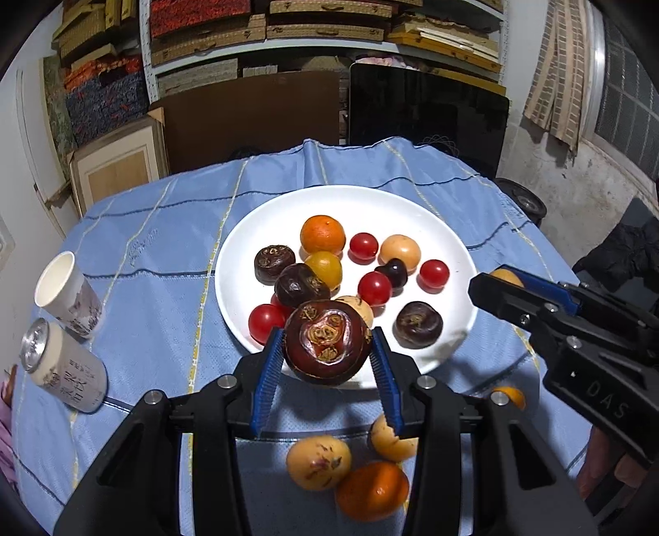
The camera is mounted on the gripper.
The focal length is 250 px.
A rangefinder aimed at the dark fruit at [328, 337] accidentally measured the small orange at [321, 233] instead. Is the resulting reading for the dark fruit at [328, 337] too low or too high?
Too high.
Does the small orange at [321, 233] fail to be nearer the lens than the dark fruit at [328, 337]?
Yes.
